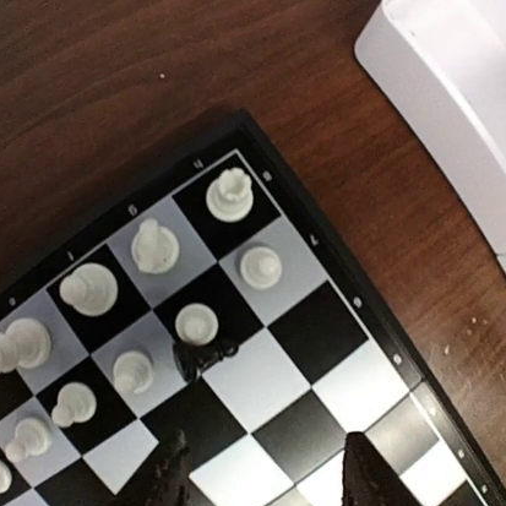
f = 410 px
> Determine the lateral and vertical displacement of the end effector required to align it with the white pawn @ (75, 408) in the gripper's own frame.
73 mm left and 30 mm down
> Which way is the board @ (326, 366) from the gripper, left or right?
Right
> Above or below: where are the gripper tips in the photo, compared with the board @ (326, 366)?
Below
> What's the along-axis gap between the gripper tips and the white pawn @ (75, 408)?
About 36 mm
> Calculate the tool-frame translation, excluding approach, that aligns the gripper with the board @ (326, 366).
24 mm right and 27 mm down
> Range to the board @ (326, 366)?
About 161 mm
